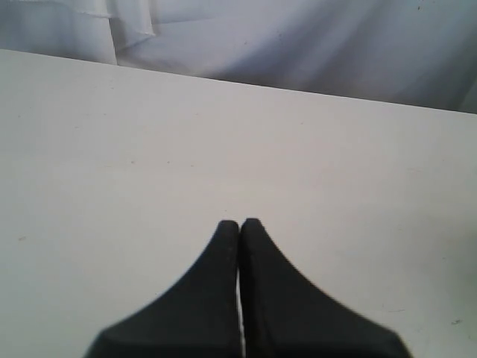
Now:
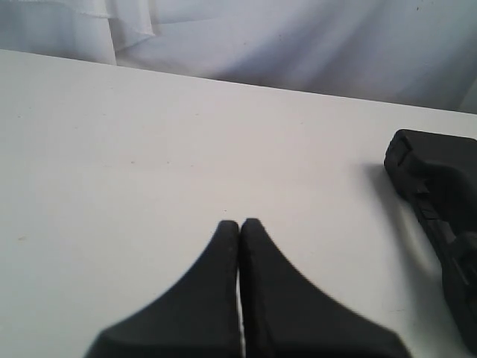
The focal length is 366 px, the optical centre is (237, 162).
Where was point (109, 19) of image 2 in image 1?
[109, 18]
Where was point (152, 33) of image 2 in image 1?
[152, 33]
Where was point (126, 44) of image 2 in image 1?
[126, 44]
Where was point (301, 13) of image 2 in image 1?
[302, 13]
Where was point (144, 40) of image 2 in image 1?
[144, 40]
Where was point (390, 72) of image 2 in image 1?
[391, 72]
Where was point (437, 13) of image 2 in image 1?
[438, 13]
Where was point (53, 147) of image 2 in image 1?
[52, 146]
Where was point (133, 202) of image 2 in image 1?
[133, 202]
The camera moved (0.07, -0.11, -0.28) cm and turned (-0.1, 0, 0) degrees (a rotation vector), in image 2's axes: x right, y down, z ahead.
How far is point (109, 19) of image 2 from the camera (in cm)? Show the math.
Match in image 1: (109, 18)
Lens distortion: small
Corrected for the turn = (109, 18) rotated by (0.1, 0, 0) degrees = (109, 17)
Shift in y = 17 - 19 = -2 px, too small to triangulate
Estimated depth ≈ 82.5 cm
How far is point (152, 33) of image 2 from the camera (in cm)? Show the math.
Match in image 1: (152, 33)
Lens distortion: small
Corrected for the turn = (152, 33) rotated by (0.1, 0, 0) degrees = (152, 32)
Shift in y = 32 - 33 = -1 px, too small to triangulate
Estimated depth ≈ 84.8 cm
